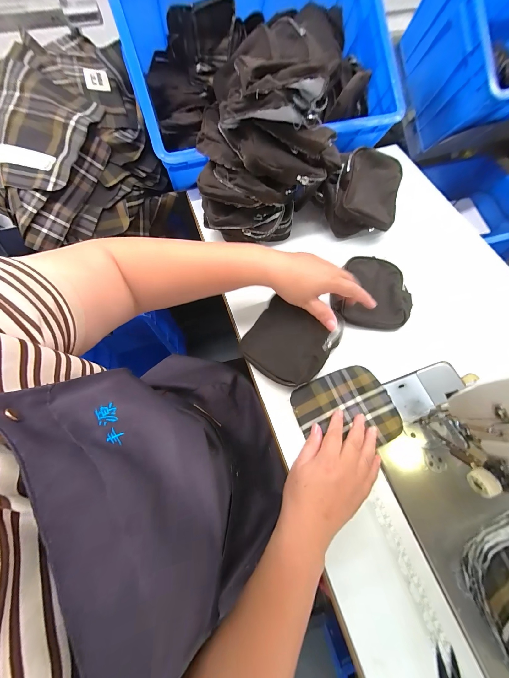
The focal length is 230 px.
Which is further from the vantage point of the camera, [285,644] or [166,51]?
[166,51]

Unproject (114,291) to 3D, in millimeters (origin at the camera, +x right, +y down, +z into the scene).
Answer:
(-162, -55, 267)

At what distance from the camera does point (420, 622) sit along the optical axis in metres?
0.252

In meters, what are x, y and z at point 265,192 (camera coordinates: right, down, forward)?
(0.018, -0.226, 0.356)

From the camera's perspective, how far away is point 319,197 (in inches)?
17.65

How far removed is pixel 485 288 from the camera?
525 mm

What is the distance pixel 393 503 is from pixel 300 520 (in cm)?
13.7

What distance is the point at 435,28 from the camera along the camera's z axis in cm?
58.9

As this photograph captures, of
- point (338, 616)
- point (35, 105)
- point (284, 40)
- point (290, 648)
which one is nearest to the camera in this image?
point (290, 648)

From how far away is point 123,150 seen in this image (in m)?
0.449

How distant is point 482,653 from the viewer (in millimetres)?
243

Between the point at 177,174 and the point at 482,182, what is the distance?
3.356ft

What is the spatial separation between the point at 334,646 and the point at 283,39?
4.712 ft

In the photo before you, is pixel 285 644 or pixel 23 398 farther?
pixel 285 644

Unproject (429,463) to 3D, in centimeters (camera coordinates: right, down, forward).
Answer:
(23.9, 17.0, 31.5)

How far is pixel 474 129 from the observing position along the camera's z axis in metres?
0.620

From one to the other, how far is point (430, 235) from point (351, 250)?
22.4cm

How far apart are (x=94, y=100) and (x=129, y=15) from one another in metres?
0.203

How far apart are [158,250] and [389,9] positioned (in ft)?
3.547

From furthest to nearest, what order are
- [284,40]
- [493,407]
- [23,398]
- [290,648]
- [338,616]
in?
[284,40], [338,616], [290,648], [493,407], [23,398]

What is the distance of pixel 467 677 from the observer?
0.237 metres

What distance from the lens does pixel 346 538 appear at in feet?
0.941
